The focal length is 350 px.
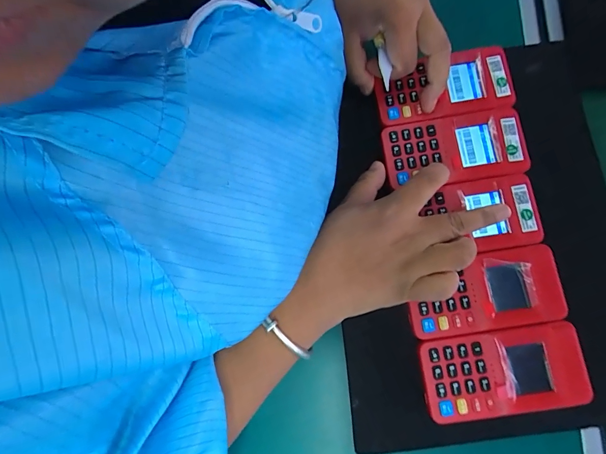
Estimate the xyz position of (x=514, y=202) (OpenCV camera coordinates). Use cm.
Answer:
(17.6, -2.0, 28.1)

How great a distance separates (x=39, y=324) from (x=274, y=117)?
0.514 feet

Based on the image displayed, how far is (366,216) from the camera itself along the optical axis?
26.5 centimetres

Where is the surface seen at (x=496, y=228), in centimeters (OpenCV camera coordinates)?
(16.1, 0.1, 28.1)

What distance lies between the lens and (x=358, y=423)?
0.924ft

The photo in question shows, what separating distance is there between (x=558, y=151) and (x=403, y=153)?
0.190m

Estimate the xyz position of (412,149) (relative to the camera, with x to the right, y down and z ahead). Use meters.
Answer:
(0.097, -0.068, 0.305)

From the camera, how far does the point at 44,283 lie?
13.5 centimetres

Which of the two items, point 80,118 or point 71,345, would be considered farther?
point 71,345

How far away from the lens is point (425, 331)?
274mm

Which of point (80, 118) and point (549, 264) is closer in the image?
point (80, 118)

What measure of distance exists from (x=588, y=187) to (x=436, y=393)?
0.242m

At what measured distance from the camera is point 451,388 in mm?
263

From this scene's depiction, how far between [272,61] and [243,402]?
0.736 feet

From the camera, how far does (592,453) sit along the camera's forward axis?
0.268 meters

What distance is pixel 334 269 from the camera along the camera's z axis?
0.258 meters

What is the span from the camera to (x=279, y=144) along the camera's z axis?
0.760 ft

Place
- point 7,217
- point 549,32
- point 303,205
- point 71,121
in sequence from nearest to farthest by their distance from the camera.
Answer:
point 71,121
point 7,217
point 303,205
point 549,32

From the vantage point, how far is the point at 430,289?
250 mm

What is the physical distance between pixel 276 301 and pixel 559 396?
0.728 ft

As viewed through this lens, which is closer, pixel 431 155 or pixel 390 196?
pixel 390 196

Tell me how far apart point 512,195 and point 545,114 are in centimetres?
16.4

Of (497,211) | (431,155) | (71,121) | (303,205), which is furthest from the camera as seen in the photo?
(431,155)
